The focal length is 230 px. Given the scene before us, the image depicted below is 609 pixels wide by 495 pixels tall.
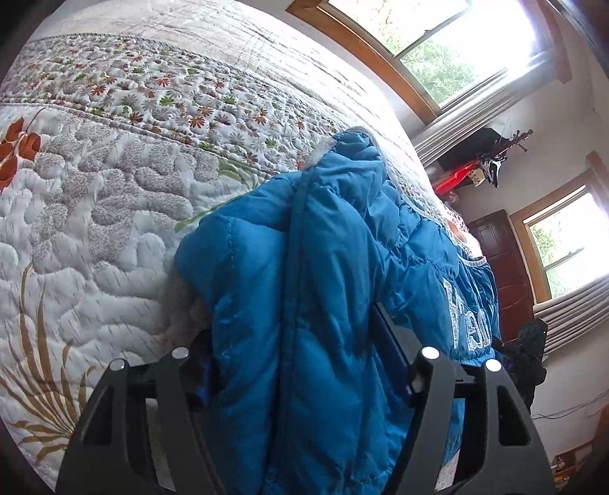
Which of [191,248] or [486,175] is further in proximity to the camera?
[486,175]

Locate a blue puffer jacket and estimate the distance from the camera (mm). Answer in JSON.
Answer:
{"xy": [305, 289], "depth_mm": 89}

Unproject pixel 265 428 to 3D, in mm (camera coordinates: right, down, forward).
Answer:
(-15, 65, 67)

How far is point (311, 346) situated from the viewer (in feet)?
0.266

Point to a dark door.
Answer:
[506,274]

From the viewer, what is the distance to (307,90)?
305 mm

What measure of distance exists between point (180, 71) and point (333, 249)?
235mm

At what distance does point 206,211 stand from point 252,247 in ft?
0.201

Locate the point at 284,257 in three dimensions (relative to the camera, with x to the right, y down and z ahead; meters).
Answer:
(-0.009, 0.003, 0.098)

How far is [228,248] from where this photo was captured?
0.289 ft

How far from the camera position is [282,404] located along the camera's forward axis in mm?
73

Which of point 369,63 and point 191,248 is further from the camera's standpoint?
point 369,63

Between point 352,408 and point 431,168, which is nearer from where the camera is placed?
point 352,408

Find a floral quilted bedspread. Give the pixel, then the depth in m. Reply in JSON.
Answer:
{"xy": [114, 213], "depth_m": 0.095}

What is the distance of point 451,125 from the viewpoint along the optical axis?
1.477 metres

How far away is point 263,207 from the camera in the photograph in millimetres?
112

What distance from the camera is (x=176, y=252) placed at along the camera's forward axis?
0.106 m

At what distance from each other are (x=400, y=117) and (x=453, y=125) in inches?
18.92

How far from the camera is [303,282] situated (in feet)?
0.297

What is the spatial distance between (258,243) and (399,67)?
6.461 ft
